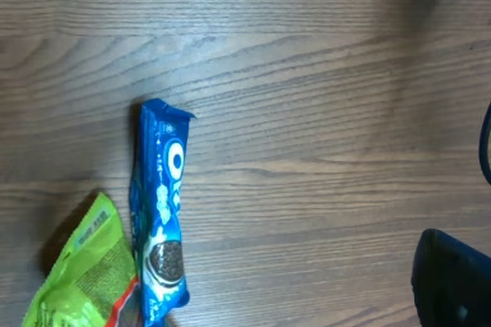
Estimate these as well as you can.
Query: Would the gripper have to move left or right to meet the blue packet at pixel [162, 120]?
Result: left
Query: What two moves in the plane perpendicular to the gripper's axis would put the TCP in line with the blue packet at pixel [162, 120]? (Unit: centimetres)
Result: left: 2.3 cm / down: 8.5 cm
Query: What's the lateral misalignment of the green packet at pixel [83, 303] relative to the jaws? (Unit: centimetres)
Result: left: 7.9 cm
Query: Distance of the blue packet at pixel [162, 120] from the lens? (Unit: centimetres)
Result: approx. 33.0 cm
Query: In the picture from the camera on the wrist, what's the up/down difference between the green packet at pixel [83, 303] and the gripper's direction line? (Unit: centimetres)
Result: down: 19.1 cm
